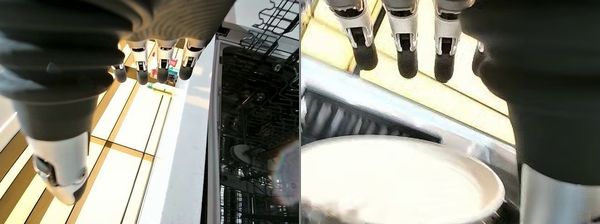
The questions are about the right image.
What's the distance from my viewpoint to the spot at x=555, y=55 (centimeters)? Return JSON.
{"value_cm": 5.5}
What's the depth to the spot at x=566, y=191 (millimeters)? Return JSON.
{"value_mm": 69}
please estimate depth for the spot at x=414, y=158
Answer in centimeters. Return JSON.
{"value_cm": 30.7}
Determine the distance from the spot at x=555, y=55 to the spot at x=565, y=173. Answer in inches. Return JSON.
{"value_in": 1.2}
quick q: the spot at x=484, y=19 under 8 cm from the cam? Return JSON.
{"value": true}
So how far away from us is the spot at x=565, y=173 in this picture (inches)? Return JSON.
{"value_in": 2.6}
